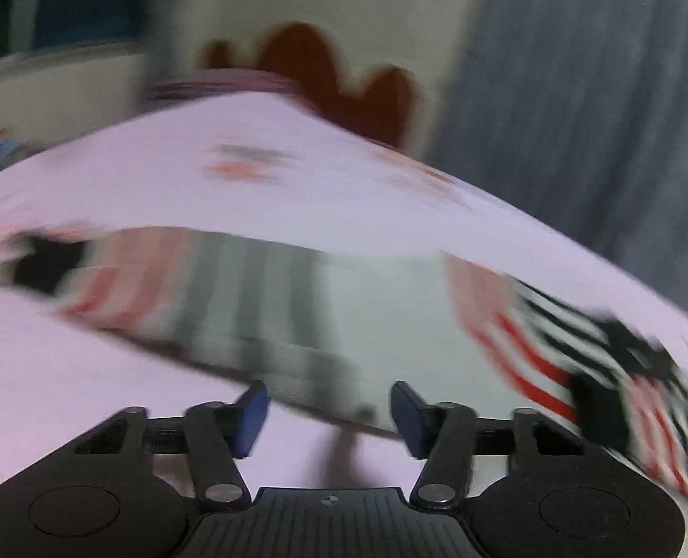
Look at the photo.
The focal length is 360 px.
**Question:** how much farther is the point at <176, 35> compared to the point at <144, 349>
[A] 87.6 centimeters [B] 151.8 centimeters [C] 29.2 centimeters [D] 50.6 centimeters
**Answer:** [B]

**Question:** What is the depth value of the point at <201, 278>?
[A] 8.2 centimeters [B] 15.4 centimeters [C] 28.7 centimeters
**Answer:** [C]

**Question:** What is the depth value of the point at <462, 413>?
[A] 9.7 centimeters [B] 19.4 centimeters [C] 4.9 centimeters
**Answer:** [A]

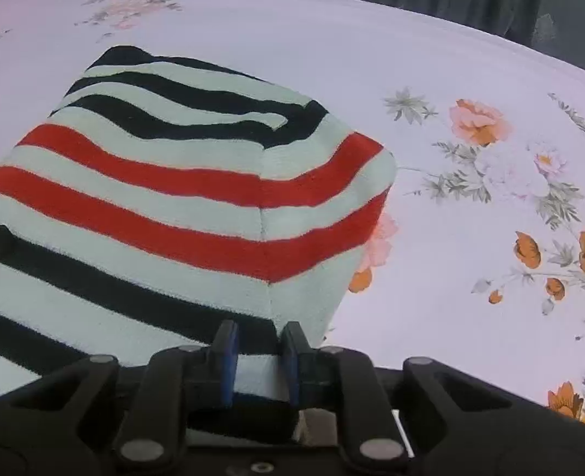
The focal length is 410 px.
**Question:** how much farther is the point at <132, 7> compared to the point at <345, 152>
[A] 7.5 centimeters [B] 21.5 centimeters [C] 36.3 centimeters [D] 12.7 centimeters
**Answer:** [B]

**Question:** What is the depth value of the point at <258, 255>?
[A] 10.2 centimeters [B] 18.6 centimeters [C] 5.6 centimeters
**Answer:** [B]

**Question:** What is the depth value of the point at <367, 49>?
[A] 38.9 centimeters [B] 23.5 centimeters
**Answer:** [A]

